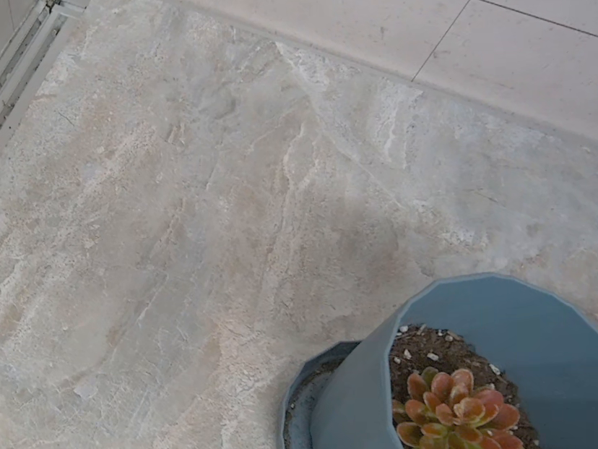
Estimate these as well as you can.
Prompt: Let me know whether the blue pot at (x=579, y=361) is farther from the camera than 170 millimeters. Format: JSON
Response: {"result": true}

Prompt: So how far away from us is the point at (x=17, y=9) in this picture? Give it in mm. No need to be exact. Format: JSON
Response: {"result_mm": 462}

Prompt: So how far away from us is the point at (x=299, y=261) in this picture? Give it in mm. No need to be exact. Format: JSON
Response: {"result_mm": 420}

